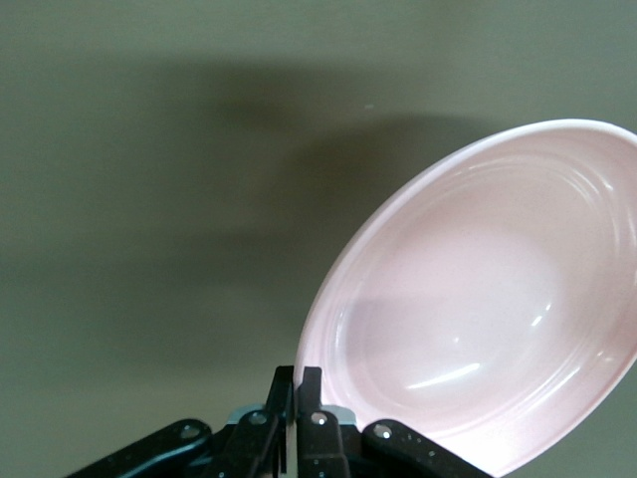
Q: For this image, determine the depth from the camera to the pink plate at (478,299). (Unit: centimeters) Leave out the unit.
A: 19.3
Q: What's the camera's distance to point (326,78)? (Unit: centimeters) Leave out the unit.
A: 21.6
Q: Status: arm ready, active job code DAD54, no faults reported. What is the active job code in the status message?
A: DAD54
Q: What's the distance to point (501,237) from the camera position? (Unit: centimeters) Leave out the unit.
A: 18.1
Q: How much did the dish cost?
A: The photo can't tell us what the dish cost.
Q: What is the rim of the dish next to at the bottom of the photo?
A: The dish's rim is right next to the tips of the black gripper fingers.
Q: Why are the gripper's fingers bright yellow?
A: The gripper's fingers aren't yellow; they are black.
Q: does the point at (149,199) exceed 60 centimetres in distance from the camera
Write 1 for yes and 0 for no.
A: 0
